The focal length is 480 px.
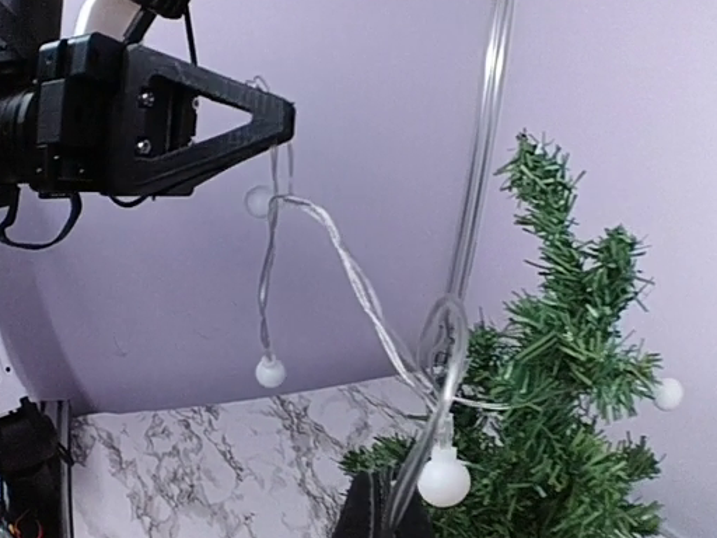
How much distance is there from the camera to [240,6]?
23.69 inches

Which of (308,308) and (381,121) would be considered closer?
(381,121)

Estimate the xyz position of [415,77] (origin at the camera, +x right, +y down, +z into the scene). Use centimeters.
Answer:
(9.6, -32.5, 77.5)

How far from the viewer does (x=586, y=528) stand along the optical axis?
0.566 ft

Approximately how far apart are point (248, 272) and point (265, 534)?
1.309ft

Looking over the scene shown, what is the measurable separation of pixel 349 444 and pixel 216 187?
0.433 metres

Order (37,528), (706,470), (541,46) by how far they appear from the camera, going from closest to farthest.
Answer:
(37,528) → (706,470) → (541,46)

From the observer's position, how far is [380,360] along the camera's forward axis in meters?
0.948

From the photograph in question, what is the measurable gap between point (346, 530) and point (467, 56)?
87.8cm

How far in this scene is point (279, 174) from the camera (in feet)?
2.377

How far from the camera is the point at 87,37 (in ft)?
0.520

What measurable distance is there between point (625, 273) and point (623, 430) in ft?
1.882

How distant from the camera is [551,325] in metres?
0.203

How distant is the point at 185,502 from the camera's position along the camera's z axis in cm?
53.9

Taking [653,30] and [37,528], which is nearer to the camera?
[37,528]

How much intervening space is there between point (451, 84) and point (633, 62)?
334mm

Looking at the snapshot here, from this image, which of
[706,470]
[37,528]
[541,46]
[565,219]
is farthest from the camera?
[541,46]

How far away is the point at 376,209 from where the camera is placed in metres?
0.830

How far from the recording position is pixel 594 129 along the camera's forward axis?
66.1cm

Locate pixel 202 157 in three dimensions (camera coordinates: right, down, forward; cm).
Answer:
(-6.4, -4.5, 18.8)

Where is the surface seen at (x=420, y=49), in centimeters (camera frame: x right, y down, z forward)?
(10.5, -37.4, 76.2)

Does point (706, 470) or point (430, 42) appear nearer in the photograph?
point (706, 470)

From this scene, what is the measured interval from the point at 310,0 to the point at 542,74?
16.02 inches
